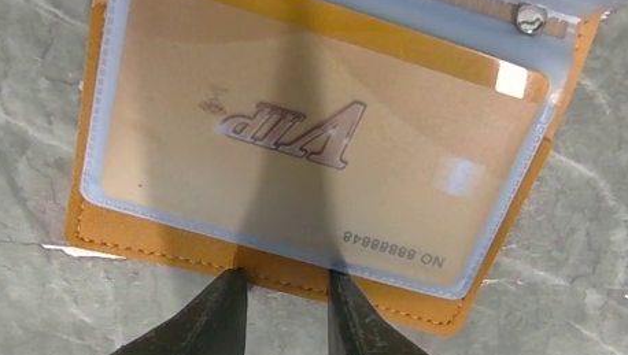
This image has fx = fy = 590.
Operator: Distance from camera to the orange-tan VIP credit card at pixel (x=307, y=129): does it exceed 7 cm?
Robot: Yes
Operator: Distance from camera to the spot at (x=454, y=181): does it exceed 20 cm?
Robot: No
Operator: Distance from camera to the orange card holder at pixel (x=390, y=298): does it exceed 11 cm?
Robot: Yes
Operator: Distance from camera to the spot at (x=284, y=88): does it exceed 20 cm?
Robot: No
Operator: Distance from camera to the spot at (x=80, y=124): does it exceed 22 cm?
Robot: No
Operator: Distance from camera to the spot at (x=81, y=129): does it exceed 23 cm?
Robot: No
